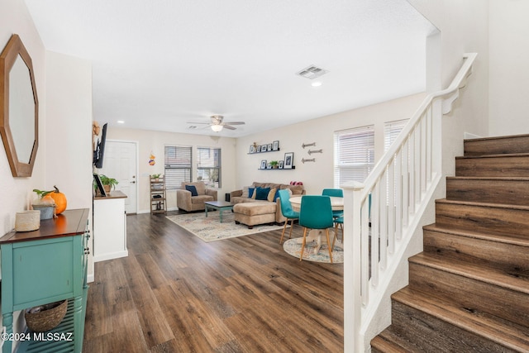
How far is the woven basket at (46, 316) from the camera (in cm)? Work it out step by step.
Opposite edges: (25, 320), (67, 310)
True span ~ 30.3 cm
Apparent span = sqrt((67 - 25)**2 + (320 - 310)**2) = 43 px
Focal length ~ 240 px
Depth = focal length * true span / apparent span = 240 * 30.3 / 43 = 169.1 cm
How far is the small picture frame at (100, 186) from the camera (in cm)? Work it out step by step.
Opposite edges: (95, 173), (103, 196)
True span ~ 35.8 cm
Apparent span = sqrt((103 - 95)**2 + (196 - 173)**2) = 24 px
Depth = focal length * true span / apparent span = 240 * 35.8 / 24 = 358.0 cm
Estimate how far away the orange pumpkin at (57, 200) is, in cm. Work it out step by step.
Opposite edges: (53, 186), (65, 210)
True span ~ 22.7 cm
Apparent span = sqrt((65 - 53)**2 + (210 - 186)**2) = 27 px
Depth = focal length * true span / apparent span = 240 * 22.7 / 27 = 201.8 cm
